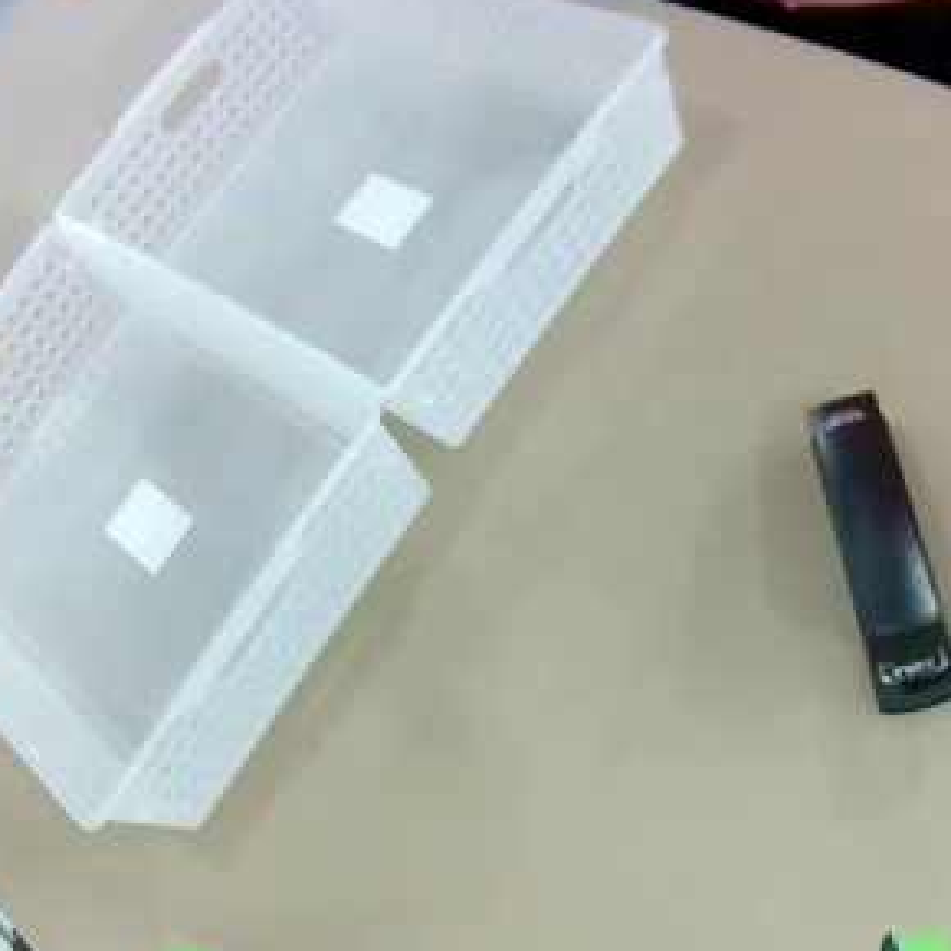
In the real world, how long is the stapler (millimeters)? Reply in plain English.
It's about 121 millimeters long.

